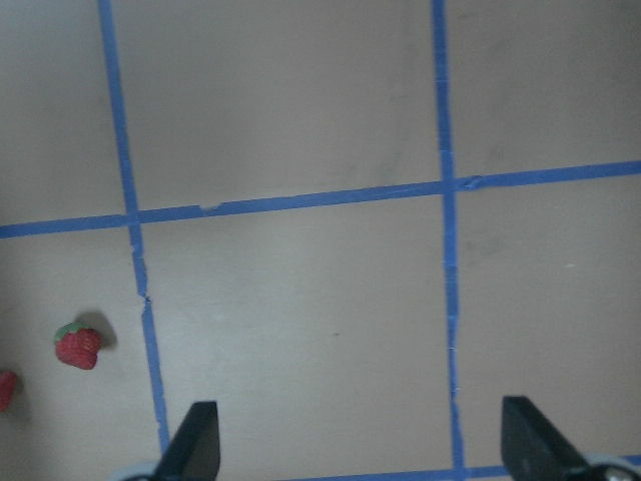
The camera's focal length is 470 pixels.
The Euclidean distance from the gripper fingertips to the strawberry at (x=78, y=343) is 29cm.
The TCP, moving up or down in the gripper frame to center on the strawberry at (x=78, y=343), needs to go 4cm down.
